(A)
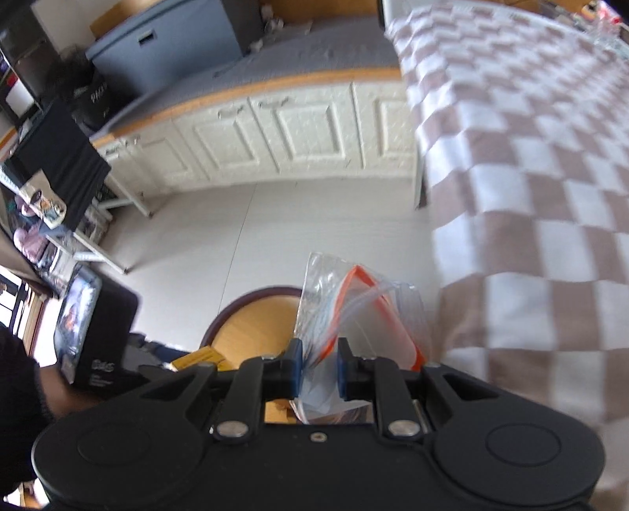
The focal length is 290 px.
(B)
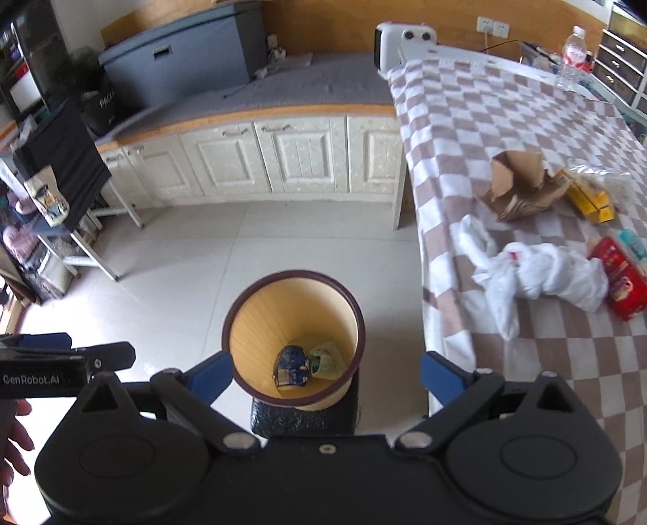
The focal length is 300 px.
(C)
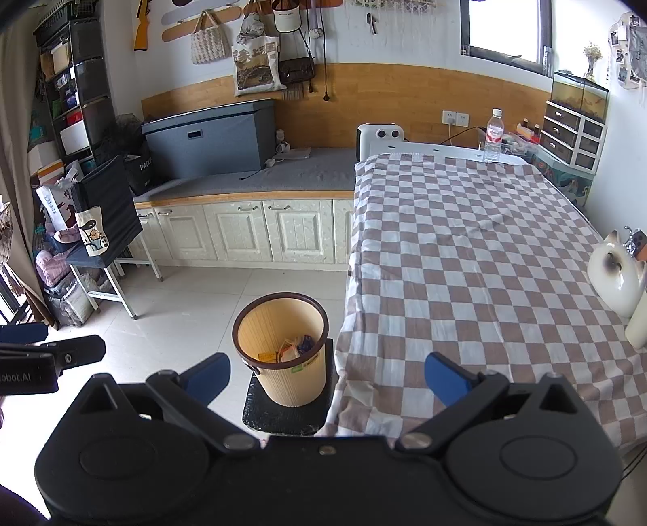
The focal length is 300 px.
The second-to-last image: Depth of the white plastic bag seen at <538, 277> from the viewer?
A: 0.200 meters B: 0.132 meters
A
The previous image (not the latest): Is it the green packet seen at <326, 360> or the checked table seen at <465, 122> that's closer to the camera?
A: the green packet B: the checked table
B
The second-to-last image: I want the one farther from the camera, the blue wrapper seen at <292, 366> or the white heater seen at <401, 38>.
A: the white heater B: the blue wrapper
A
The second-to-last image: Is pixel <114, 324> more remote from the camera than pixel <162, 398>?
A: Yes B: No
A
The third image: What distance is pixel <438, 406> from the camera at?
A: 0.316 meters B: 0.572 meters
A
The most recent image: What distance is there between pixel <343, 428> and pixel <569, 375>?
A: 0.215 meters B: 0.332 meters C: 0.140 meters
B
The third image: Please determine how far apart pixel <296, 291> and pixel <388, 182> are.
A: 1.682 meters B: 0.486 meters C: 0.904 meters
C
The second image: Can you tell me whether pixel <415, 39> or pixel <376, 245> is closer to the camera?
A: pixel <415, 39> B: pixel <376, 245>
A
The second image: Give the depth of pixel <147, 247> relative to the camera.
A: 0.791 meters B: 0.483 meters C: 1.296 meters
C
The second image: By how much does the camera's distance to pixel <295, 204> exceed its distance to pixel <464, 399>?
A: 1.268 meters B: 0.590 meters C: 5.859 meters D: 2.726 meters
A
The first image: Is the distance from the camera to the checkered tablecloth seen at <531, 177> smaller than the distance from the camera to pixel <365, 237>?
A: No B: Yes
B
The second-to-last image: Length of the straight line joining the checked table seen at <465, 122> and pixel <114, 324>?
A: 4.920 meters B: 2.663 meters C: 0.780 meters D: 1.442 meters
D
